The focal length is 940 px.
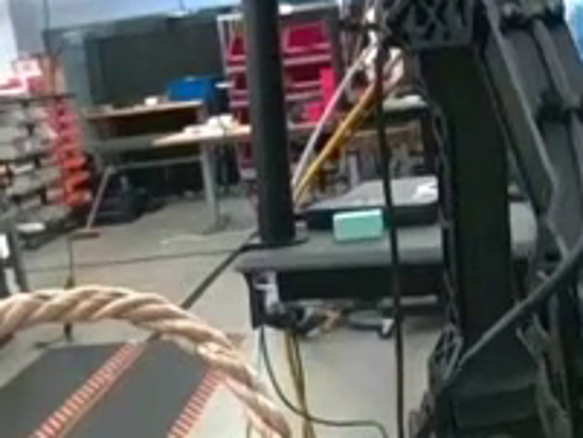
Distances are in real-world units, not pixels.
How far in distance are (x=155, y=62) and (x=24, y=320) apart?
17.530 ft

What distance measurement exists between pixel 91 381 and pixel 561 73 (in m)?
3.42

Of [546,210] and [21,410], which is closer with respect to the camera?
[546,210]

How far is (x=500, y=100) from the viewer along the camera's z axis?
0.48 metres

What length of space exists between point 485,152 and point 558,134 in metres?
0.14

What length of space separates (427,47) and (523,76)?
101mm

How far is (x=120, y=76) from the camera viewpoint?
5479 millimetres

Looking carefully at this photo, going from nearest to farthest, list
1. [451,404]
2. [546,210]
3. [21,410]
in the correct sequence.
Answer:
[546,210], [451,404], [21,410]

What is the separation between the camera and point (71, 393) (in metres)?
3.55

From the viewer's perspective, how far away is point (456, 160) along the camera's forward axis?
22.99 inches

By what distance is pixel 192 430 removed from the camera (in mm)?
3032

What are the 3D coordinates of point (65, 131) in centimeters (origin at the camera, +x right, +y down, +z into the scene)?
(-125.6, -47.1, 534.6)

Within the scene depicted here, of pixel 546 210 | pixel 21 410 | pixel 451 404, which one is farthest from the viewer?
pixel 21 410

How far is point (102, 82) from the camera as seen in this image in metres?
5.46

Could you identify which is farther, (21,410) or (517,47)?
(21,410)

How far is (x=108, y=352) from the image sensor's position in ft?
13.26

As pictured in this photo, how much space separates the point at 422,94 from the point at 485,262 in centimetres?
11.3

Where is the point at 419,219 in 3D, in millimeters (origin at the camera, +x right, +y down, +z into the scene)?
(147, 2, 1090)

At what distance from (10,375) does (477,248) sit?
360.4 cm

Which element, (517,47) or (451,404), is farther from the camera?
(451,404)

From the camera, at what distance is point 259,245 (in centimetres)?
121.7

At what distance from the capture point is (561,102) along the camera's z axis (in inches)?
17.52

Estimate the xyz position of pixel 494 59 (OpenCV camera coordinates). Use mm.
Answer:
(103, -80, 491)
